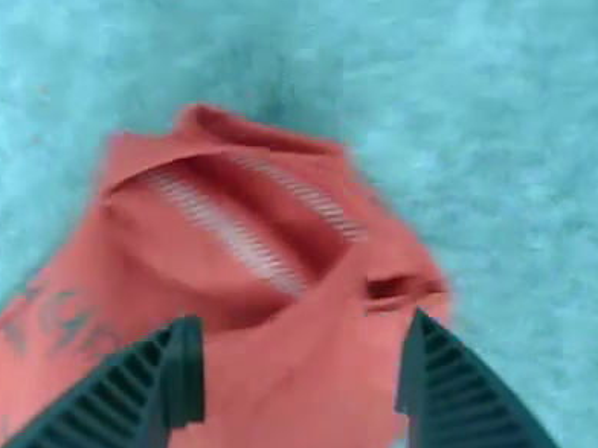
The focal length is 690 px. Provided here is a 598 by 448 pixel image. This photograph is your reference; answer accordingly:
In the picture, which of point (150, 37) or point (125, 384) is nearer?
point (125, 384)

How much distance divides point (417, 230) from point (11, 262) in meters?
0.139

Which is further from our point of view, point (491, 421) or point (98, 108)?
point (98, 108)

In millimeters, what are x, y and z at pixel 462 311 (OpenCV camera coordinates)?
(53, 29, 230)

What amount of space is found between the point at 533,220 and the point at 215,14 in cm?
12.7

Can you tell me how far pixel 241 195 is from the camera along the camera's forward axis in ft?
0.685

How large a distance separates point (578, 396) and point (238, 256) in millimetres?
118

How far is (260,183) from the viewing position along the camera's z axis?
207mm

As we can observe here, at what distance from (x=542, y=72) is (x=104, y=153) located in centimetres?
15.0

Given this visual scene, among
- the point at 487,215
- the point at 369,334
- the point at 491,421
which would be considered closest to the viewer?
the point at 491,421

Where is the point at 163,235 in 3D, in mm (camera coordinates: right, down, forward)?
(-41, 3, 206)

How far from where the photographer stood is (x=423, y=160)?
0.234 m

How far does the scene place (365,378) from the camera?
0.704 feet

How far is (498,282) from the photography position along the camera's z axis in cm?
23.1

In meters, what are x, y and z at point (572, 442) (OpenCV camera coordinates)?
(0.086, 0.069, 0.227)

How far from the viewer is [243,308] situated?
211 mm

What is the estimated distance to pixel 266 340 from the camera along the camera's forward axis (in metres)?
0.203

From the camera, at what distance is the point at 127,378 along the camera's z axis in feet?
0.353

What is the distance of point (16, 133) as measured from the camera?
23.6cm

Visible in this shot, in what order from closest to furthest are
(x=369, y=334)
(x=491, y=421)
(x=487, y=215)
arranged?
1. (x=491, y=421)
2. (x=369, y=334)
3. (x=487, y=215)

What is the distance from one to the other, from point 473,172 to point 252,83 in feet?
0.263

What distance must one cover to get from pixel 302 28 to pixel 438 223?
8.1 cm
